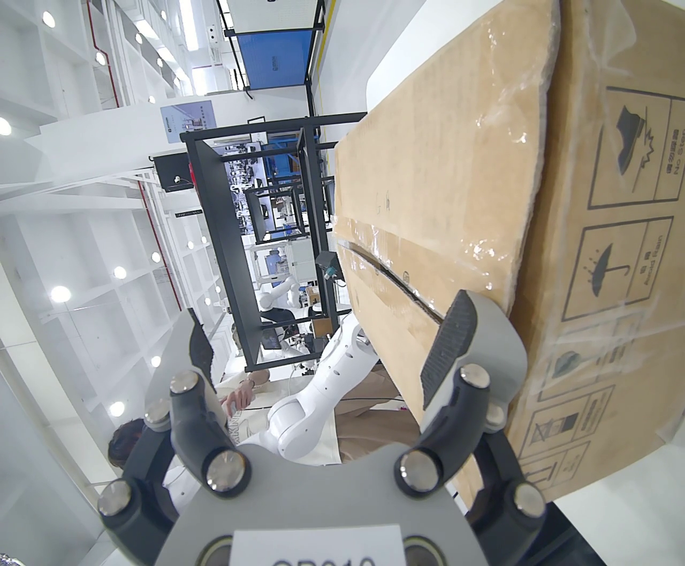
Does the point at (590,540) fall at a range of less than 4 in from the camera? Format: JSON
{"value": false}
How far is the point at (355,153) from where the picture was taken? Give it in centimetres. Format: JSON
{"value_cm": 24.9}
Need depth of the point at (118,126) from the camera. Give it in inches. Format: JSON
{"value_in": 111.6}
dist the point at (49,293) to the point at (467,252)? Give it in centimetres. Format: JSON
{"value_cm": 450.9}
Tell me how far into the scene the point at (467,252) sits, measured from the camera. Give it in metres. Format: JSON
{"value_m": 0.104}
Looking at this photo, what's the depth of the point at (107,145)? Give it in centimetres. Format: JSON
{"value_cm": 288.9}
